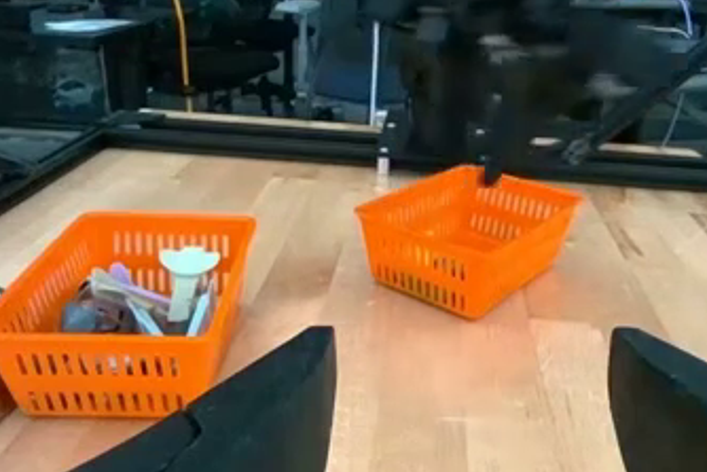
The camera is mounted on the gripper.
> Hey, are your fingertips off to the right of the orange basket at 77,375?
yes
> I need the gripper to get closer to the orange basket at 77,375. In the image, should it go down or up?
down
